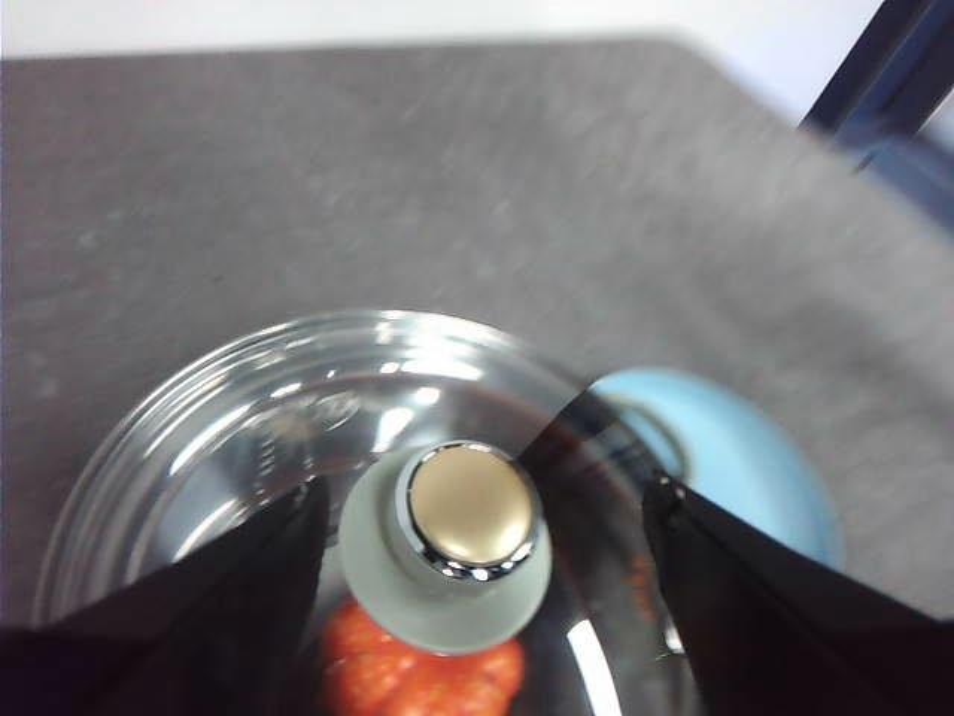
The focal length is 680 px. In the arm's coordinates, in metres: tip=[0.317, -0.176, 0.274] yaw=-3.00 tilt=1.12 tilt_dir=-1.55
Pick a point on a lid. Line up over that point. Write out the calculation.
Lid: at (269, 448)
Going straight down, the gripper lands at: (412, 654)
Error right in the image ≈ -0.061 m
Error up in the image ≈ 0.104 m
Image right, in the arm's axes = (cos(yaw), sin(yaw)) = (cos(-3.00), sin(-3.00)) = (-0.990, -0.141)
Image up, in the arm's axes = (-sin(yaw), cos(yaw)) = (0.141, -0.990)
Move = error right * image right + error up * image up = -0.061 * (-0.990, -0.141) + 0.104 * (0.141, -0.990) = (0.075, -0.094) m
New position = tip + move = (0.317, -0.176) + (0.075, -0.094) = (0.392, -0.270) m
Length of the move = sqrt(0.075^2 + (-0.094)^2) = 0.120 m
Lined up already (within 0.02 m)? 0.120 >= 0.02, so no
